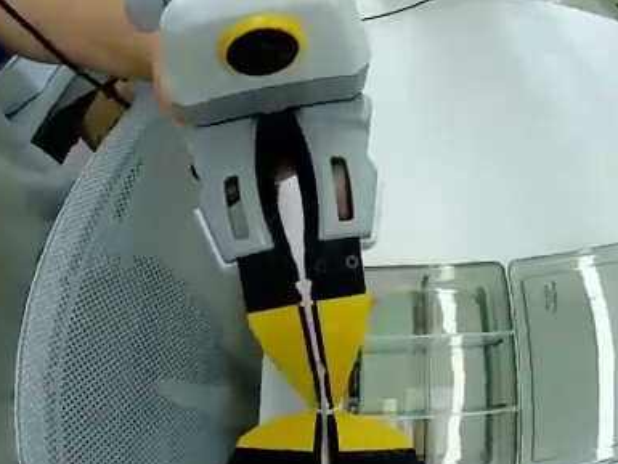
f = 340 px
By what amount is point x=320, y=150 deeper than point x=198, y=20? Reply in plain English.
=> Just about 5.8 centimetres.
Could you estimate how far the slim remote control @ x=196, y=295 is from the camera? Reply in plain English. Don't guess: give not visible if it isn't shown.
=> not visible
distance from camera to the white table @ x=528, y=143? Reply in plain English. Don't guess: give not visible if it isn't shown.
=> I'd say 32.2 centimetres.
